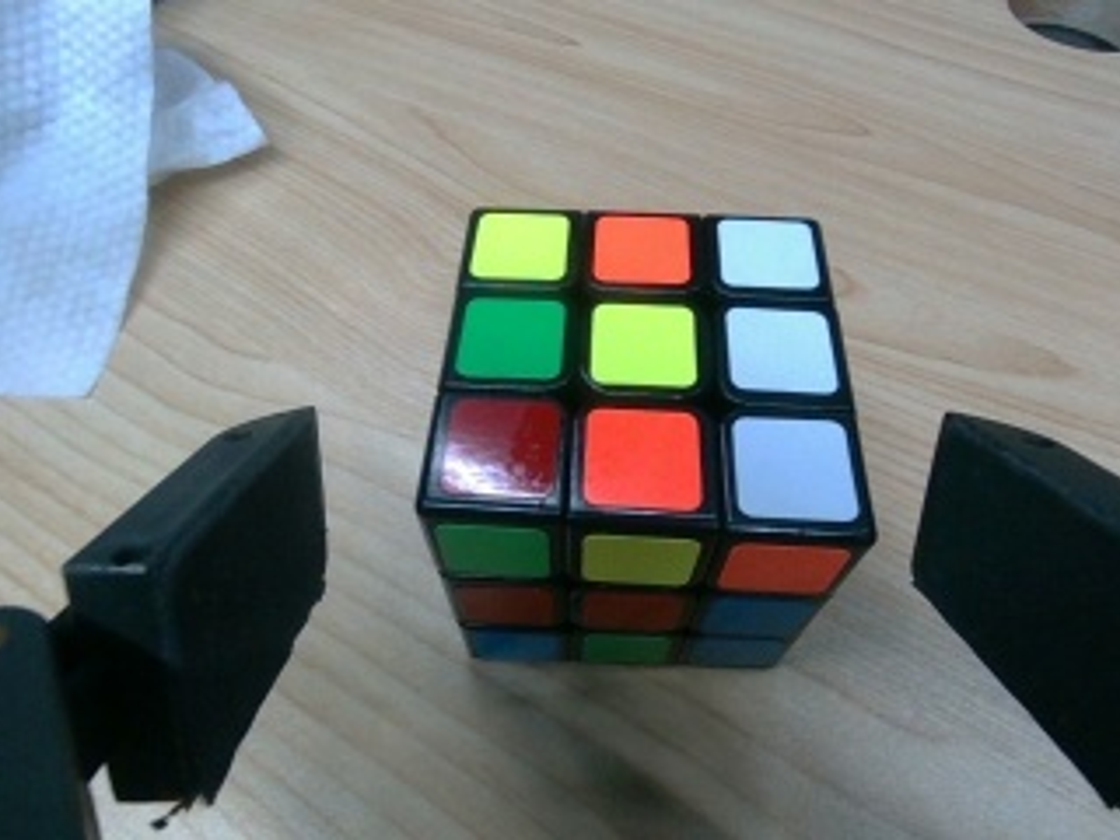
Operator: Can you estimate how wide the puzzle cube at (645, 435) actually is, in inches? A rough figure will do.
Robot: 2 inches.
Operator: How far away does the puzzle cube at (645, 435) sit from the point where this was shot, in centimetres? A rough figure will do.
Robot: 10 centimetres.
